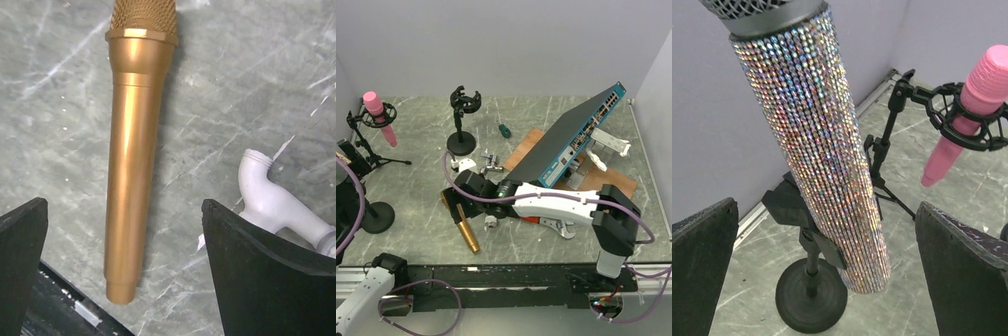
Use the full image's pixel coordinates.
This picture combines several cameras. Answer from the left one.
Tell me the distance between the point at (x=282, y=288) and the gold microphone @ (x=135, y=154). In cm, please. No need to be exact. 15 cm
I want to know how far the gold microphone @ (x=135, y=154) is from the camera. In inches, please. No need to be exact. 8 in
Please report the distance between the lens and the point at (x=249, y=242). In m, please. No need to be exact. 0.09 m
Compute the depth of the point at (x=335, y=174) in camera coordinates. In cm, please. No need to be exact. 23 cm
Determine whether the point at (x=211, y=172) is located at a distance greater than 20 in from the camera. No
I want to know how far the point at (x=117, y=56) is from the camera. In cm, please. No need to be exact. 20 cm
